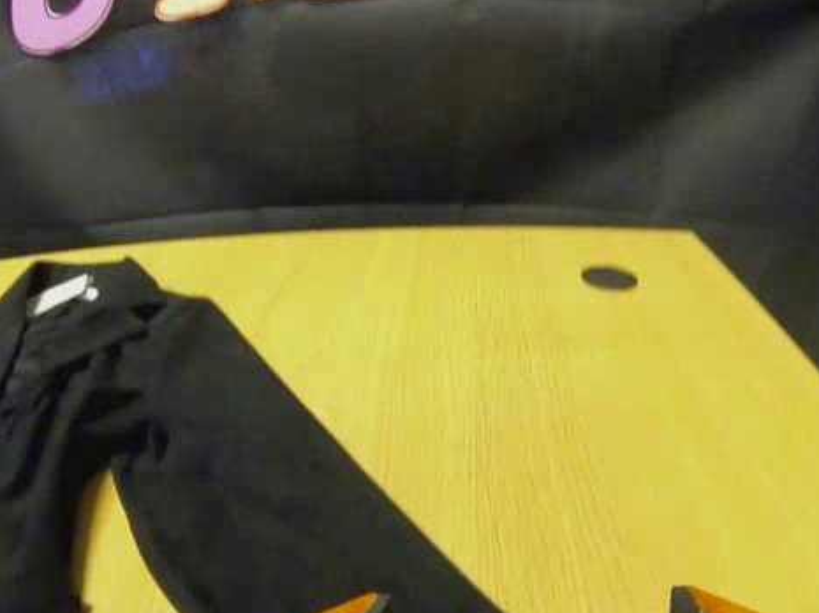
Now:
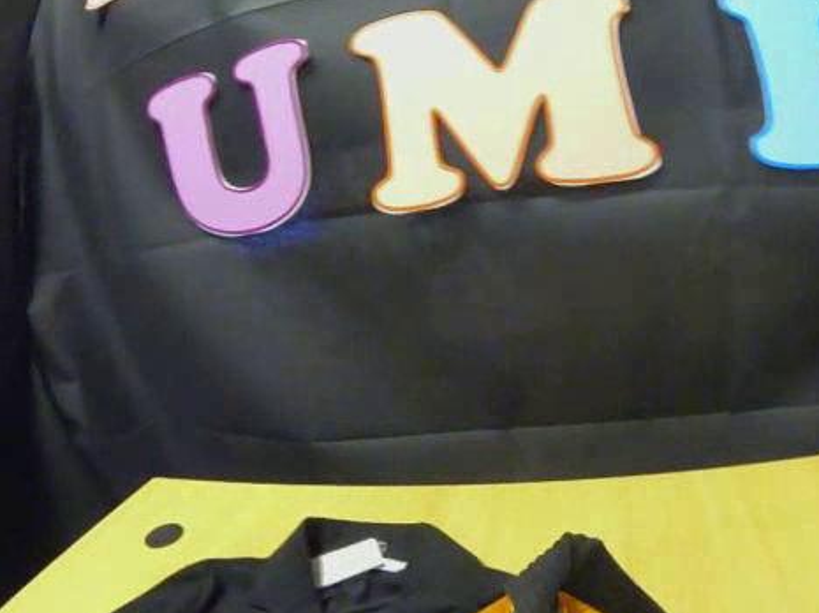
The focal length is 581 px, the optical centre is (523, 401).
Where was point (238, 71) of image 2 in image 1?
out of view
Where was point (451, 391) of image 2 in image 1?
[200, 179]
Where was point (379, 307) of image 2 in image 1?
[149, 105]
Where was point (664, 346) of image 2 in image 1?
[389, 135]
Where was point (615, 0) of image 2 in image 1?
out of view
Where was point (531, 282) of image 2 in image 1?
[274, 77]
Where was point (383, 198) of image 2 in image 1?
[163, 8]
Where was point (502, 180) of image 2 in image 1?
out of view
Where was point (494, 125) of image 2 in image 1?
out of view
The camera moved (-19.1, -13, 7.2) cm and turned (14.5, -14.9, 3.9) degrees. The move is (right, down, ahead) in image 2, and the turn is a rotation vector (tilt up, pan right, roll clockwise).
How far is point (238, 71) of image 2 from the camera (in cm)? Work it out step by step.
In image 1: out of view, so can't triangulate
Depth by eye ~ 63.3 cm
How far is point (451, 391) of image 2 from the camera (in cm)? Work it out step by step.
In image 1: (200, 179)
Lens distortion: too large to triangulate
Depth by eye ~ 80.6 cm
